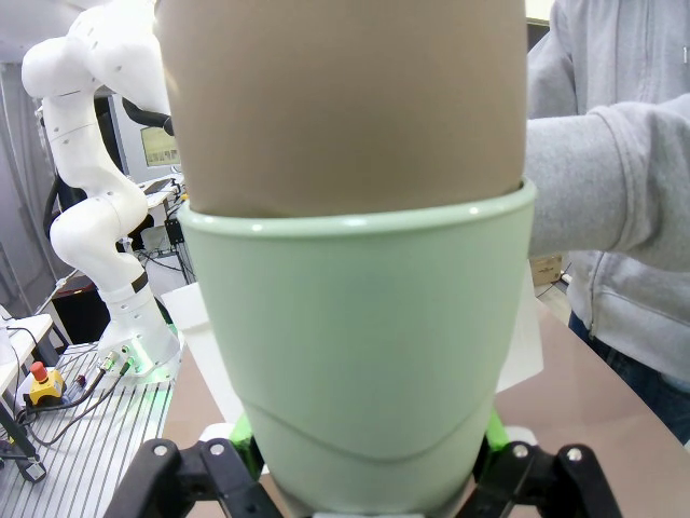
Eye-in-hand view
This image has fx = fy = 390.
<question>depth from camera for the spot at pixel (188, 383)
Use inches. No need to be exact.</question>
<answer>21 inches</answer>
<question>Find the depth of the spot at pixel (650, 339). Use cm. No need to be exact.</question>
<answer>39 centimeters</answer>
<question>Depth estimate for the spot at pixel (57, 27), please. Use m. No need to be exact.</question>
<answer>2.51 meters</answer>
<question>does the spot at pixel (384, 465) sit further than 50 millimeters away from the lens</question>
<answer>Yes</answer>
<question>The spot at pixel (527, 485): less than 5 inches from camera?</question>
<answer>Yes</answer>
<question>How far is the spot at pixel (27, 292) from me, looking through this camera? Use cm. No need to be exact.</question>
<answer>286 centimeters</answer>
